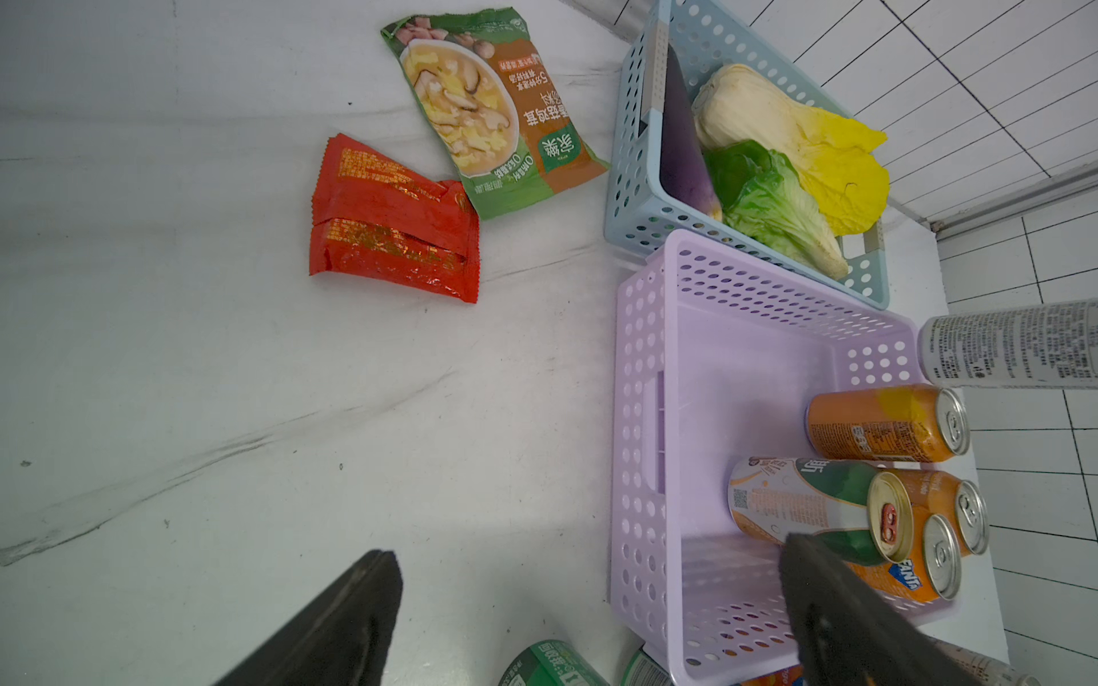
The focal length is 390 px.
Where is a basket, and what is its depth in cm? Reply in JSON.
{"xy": [738, 336], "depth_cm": 38.7}
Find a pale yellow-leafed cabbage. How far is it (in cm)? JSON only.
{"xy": [741, 108], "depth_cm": 34.2}
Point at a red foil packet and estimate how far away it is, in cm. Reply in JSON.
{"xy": [394, 222], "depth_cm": 23.2}
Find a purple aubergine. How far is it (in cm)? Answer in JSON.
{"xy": [684, 175], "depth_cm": 31.5}
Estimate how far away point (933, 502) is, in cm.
29.6
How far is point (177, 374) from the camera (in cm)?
19.2
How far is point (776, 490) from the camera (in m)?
0.296
